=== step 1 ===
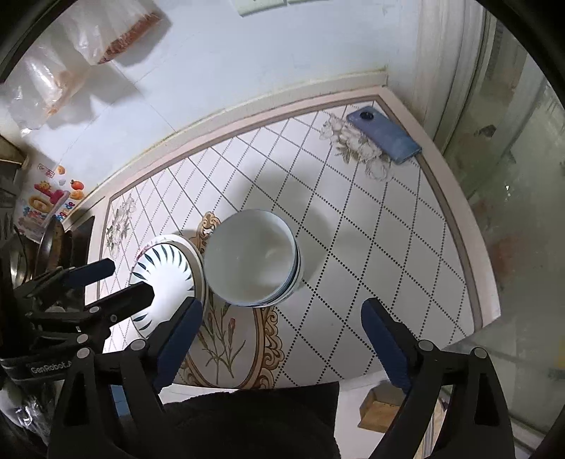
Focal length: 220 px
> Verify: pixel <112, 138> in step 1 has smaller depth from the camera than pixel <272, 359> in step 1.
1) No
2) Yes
1)
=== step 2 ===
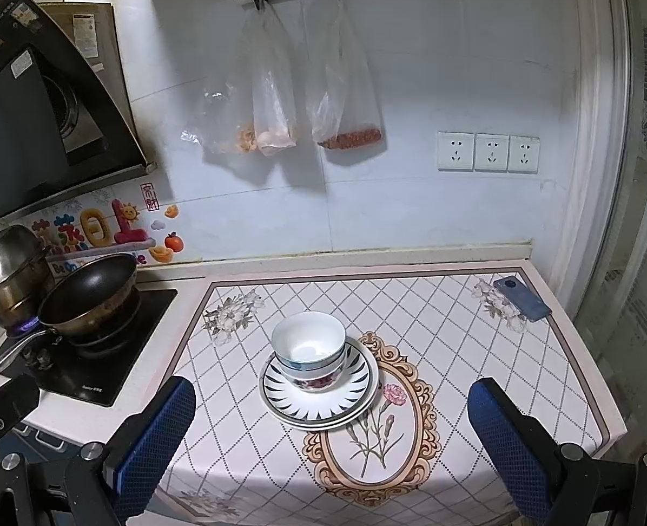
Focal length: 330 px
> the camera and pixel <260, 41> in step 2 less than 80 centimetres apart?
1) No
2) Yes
2)
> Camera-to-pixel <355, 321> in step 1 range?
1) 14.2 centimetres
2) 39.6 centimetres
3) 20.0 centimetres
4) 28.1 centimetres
4)
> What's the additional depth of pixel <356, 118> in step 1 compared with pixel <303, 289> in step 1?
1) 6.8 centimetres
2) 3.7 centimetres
1)
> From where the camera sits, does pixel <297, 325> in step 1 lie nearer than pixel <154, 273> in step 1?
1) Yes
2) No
1)
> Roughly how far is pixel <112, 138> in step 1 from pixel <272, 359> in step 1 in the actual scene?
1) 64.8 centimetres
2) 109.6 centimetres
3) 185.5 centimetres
1)
